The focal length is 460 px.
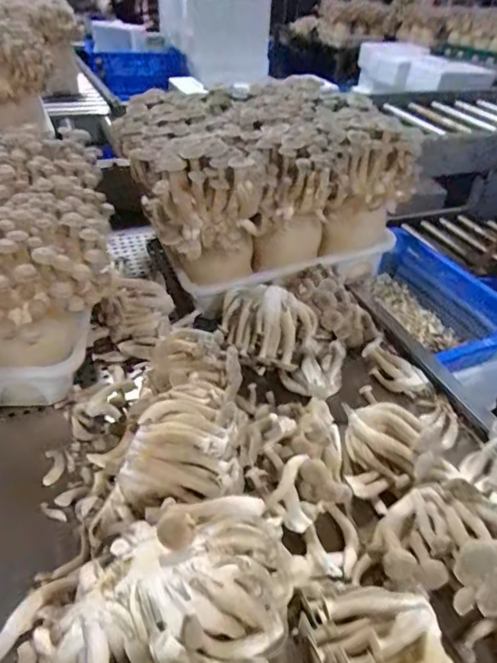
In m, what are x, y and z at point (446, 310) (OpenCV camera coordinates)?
(0.619, -0.066, 1.436)

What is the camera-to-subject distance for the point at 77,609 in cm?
37.7

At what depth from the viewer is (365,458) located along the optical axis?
2.004ft

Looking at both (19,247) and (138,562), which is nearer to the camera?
(138,562)

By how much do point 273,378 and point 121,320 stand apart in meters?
0.281

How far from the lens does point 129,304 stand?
0.792 meters

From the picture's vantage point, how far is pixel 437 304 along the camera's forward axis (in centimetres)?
146.5

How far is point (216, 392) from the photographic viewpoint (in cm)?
53.6

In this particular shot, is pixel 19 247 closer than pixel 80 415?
Yes

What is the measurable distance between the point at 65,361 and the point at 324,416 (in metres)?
0.369

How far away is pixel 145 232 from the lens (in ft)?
3.852

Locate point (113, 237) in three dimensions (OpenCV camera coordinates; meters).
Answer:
(-0.328, -0.230, 1.117)

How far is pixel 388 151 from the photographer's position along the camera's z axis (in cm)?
78.3

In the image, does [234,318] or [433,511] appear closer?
[433,511]

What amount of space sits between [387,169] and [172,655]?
76.5 cm

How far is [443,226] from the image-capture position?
2.545 m

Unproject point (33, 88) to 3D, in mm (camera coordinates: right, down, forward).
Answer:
(-524, -593, 1117)

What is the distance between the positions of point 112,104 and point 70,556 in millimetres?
1619

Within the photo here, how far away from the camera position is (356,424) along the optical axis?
63.2 centimetres

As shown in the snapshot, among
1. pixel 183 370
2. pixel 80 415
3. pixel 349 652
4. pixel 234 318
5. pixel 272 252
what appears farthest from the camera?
pixel 272 252

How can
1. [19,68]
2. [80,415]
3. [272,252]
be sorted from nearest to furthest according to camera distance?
1. [80,415]
2. [272,252]
3. [19,68]

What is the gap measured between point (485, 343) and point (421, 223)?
161.4 centimetres

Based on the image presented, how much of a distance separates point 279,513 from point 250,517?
0.455 ft
